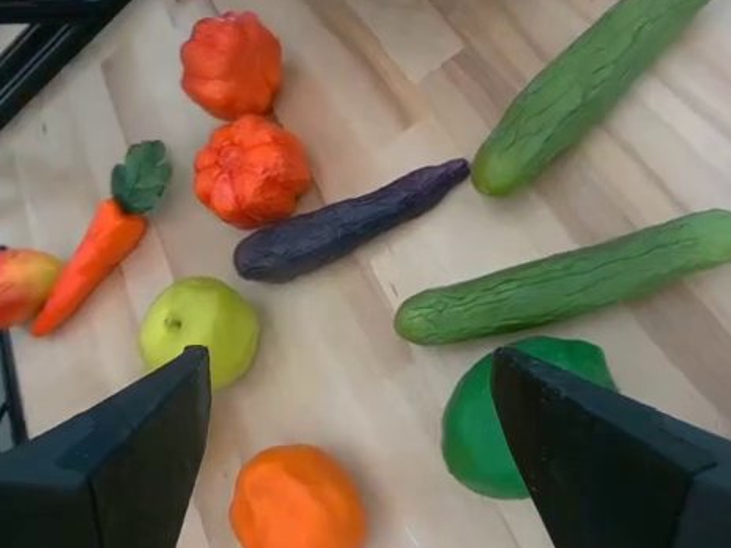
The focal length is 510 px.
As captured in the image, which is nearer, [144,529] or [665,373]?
[144,529]

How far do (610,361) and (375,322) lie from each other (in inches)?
5.18

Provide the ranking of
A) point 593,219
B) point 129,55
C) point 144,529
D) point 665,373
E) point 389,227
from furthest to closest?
point 129,55 → point 389,227 → point 593,219 → point 665,373 → point 144,529

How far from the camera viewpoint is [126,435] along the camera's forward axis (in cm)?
6.4

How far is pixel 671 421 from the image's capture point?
0.252ft

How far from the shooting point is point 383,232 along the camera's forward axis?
33.5cm

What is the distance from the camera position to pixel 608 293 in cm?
26.1

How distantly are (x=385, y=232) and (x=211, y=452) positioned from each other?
195 mm

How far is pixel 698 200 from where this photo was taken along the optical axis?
283 mm

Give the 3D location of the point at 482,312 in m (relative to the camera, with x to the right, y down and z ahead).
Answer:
(0.061, 0.021, 0.278)

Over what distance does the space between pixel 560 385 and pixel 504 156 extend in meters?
0.22

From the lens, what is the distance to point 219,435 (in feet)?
1.15

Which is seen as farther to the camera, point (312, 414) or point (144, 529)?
point (312, 414)

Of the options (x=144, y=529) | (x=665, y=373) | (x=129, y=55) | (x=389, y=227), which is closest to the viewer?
(x=144, y=529)

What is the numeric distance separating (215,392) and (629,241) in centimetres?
27.5

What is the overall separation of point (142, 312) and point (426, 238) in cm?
23.8

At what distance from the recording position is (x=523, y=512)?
27.4 cm

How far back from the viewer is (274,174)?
332mm

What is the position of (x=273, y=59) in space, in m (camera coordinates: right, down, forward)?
(-0.069, -0.160, 0.375)

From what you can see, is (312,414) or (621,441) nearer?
(621,441)

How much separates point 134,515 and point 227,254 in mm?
330

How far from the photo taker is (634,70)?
29.3cm

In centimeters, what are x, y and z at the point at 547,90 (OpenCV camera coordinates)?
(9.8, -10.0, 29.0)
